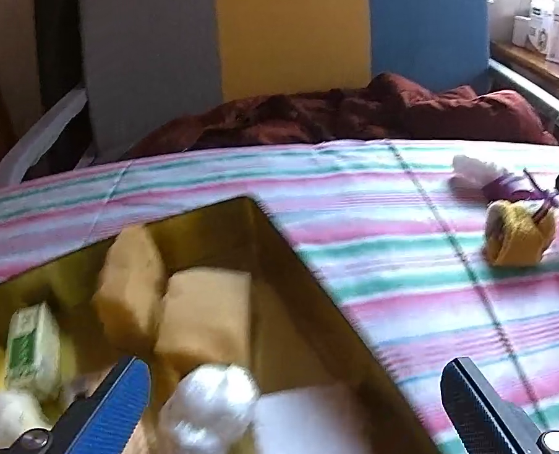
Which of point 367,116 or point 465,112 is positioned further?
point 367,116

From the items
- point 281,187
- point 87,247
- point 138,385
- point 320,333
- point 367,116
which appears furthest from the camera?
point 367,116

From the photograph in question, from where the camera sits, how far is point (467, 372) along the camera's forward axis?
0.09 meters

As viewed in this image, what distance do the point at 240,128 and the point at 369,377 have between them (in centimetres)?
55.1

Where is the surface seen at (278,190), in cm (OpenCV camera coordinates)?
(-0.1, -3.8, 39.7)

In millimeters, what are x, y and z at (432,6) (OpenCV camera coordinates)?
(400, -598, 834)

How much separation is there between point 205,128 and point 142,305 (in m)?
0.48

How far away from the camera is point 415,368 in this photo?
0.23m

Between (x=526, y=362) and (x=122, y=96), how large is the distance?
1.01 metres

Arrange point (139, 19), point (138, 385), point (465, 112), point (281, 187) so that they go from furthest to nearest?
point (139, 19) → point (465, 112) → point (281, 187) → point (138, 385)

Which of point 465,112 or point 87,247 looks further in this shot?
point 465,112

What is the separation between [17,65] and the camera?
1.05 meters

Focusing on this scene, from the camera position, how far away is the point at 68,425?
70 millimetres

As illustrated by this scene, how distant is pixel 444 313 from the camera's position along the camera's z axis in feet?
0.85

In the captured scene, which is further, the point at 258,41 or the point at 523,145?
the point at 258,41

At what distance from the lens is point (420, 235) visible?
33.0cm

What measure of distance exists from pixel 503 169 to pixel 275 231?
11.19 inches

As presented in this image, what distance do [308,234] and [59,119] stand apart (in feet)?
2.40

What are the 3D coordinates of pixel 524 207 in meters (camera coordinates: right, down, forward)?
(0.221, -0.021, 0.293)

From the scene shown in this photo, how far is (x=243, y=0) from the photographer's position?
2.678 ft

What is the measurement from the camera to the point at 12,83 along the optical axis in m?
1.08

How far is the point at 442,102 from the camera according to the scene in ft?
2.04

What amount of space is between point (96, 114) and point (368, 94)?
2.308 feet
